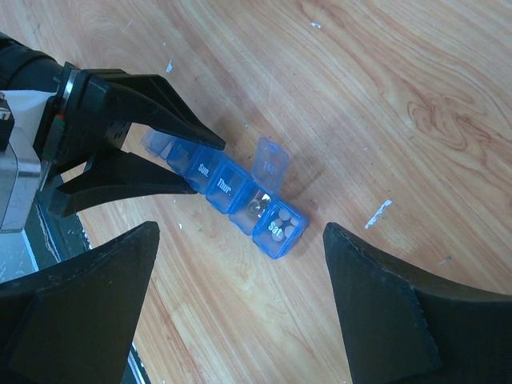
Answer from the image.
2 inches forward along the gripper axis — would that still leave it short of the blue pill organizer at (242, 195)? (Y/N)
Y.
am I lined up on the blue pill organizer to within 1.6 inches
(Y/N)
N.
